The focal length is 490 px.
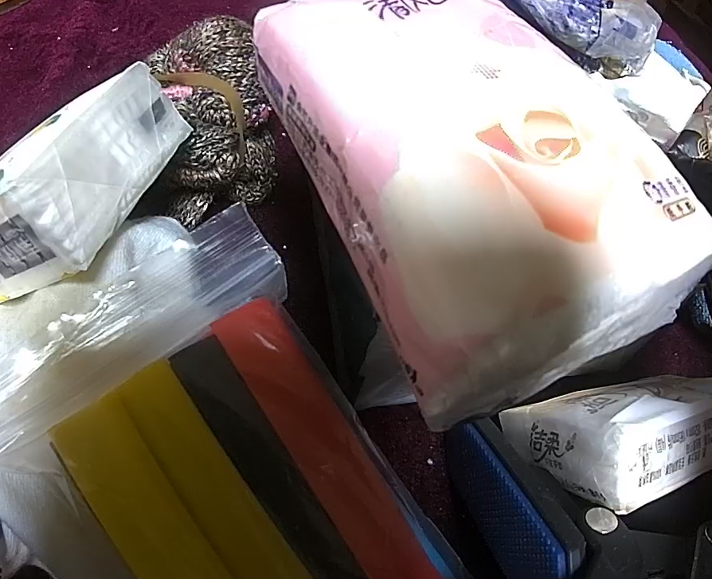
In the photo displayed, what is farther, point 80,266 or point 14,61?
point 14,61

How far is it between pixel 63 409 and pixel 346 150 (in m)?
0.067

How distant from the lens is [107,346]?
0.270ft

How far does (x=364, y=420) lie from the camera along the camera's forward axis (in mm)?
118

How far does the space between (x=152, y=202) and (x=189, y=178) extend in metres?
0.012

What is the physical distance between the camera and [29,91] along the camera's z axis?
0.166 m

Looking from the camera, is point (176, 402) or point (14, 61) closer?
point (176, 402)

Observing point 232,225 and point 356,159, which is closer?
point 356,159

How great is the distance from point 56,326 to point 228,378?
3.6cm

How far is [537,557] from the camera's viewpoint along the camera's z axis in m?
0.074

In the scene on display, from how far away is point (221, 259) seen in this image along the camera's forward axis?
9.5 centimetres

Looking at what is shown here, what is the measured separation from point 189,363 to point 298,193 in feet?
0.281

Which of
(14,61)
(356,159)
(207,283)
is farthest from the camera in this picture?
(14,61)

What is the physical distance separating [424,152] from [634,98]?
0.151 metres

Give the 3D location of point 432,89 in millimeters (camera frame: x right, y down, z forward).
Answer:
(12, -29, 67)

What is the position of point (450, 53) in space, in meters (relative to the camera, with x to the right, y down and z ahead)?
(0.017, -0.038, 0.073)

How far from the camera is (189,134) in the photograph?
0.110 m

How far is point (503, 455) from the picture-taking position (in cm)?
9.7

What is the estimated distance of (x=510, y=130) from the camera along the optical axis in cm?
6.4

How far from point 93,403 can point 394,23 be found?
0.086 metres

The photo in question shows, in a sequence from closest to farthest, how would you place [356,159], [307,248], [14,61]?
[356,159]
[307,248]
[14,61]

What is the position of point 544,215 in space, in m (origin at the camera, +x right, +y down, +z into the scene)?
(0.024, -0.009, 0.057)

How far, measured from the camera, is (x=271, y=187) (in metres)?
0.145
